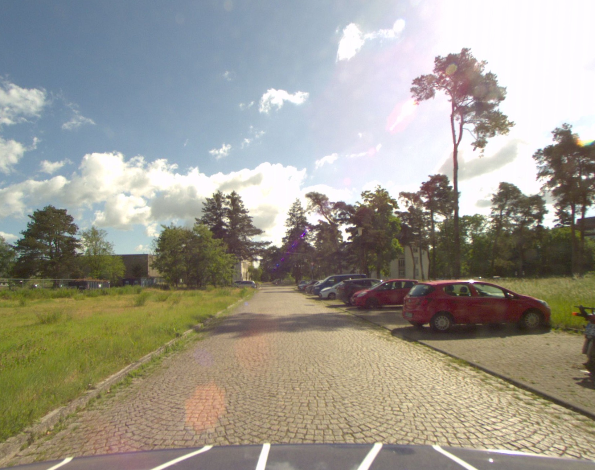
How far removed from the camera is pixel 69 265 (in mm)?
67464

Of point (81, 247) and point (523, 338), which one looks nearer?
point (523, 338)

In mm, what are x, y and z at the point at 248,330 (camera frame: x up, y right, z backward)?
(-3164, -1653, -10497)

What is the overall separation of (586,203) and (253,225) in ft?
172

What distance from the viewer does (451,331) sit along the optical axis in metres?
9.39

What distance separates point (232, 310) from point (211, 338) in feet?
29.2

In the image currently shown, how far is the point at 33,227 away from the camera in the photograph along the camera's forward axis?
212 feet

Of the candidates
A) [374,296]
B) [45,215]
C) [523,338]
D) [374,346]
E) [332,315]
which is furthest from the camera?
[45,215]

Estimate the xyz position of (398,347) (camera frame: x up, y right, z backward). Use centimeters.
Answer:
(-294, 258, -848)

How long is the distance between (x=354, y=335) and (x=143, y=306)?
13.9 meters

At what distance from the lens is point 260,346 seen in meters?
8.48

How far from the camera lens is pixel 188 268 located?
49107mm

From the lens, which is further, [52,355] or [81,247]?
[81,247]

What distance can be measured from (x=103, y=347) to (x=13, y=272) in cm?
8201

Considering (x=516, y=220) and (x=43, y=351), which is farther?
(x=516, y=220)

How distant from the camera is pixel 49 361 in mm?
5326

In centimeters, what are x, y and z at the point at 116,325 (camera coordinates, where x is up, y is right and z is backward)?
(-309, -630, -1059)

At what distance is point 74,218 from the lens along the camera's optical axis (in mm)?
76224

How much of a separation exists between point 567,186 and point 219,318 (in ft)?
160

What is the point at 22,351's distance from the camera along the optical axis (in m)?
6.46

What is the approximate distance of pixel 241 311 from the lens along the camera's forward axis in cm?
1678

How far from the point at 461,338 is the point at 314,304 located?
15.1m

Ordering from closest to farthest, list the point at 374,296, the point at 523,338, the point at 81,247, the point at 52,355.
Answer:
1. the point at 52,355
2. the point at 523,338
3. the point at 374,296
4. the point at 81,247
